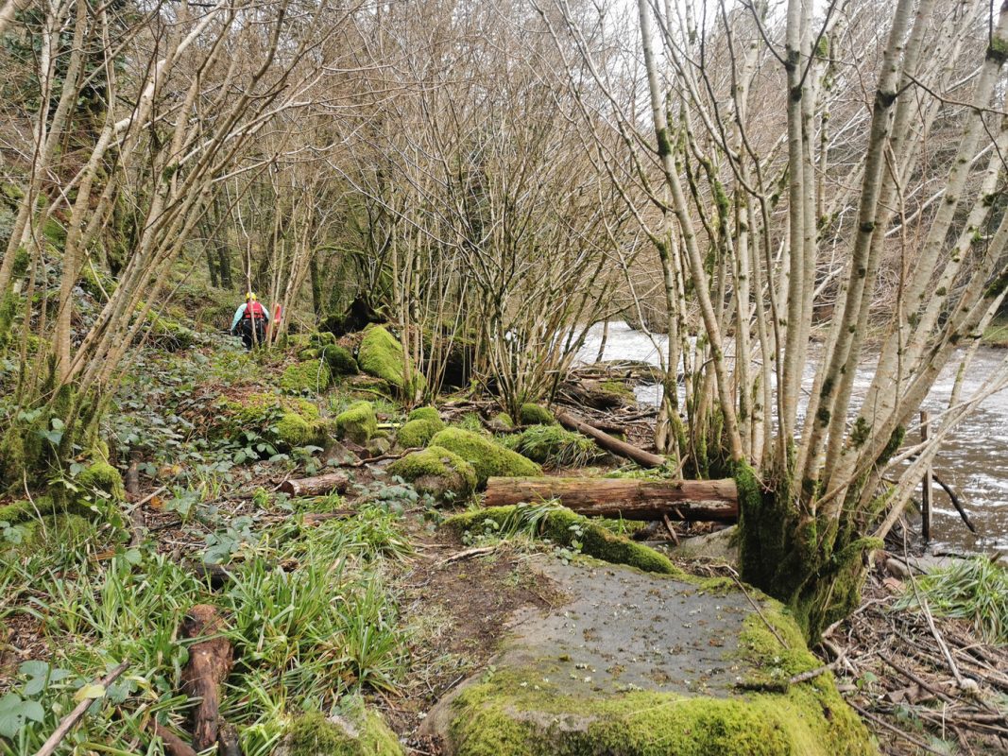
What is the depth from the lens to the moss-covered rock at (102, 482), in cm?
324.0
